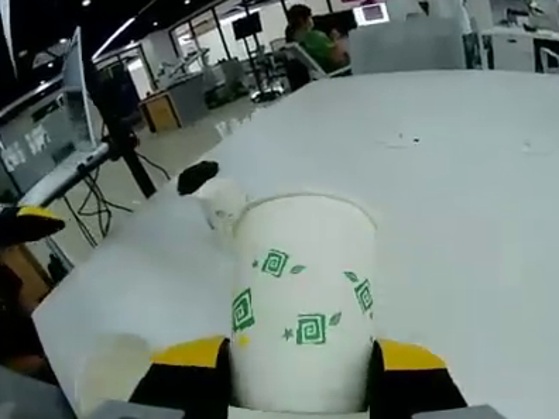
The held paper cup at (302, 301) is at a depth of 9.6 centimetres.
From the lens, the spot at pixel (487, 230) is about 26.1 centimetres away.
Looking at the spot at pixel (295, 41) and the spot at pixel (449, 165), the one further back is the spot at pixel (295, 41).
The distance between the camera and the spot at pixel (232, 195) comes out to 33.8 centimetres.
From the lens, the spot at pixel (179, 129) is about 468.4 centimetres away.
